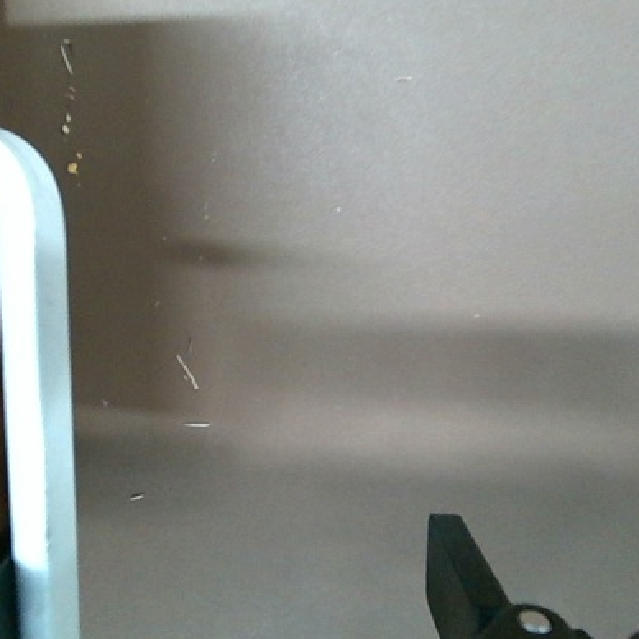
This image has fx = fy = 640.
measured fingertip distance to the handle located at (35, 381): 0.074 metres
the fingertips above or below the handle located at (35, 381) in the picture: below
